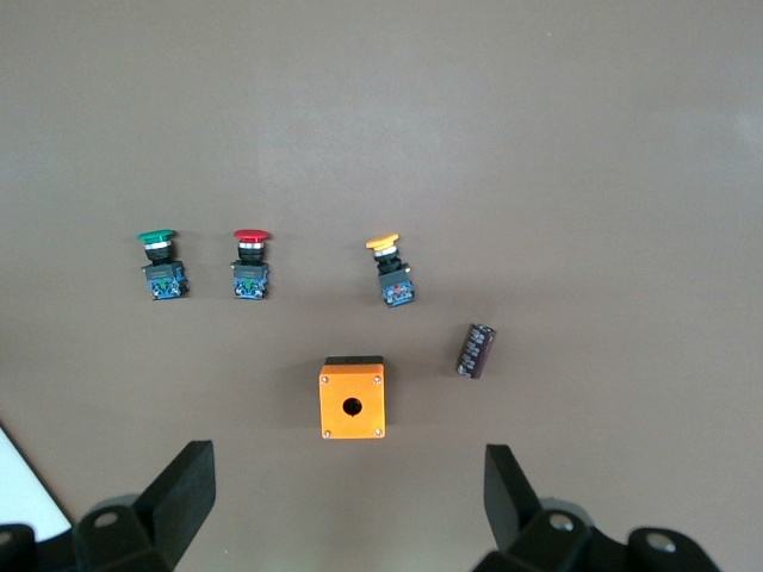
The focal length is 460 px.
> So how far is the red-capped button at [247, 235] from the orange box at [351, 381]?
approx 202 mm
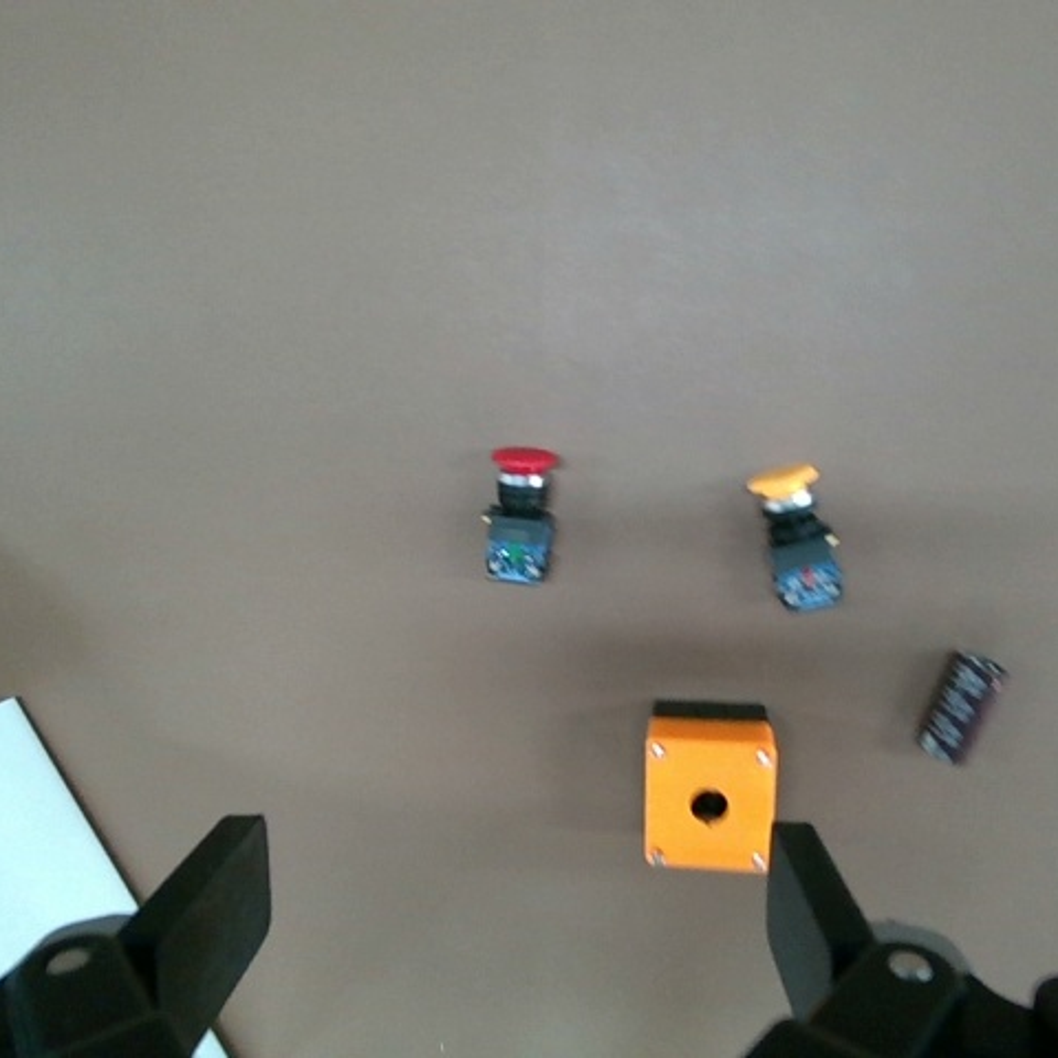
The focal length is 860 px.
> So how far is the red-capped button at [516, 461] from the orange box at [713, 754]?
approx 201 mm
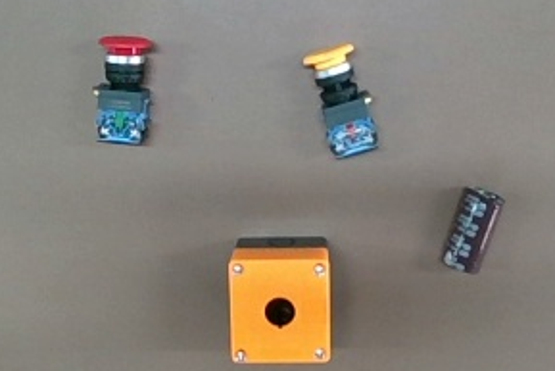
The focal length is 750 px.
> So how far is the red-capped button at [118, 43] from the orange box at [277, 273]?
approx 203 mm
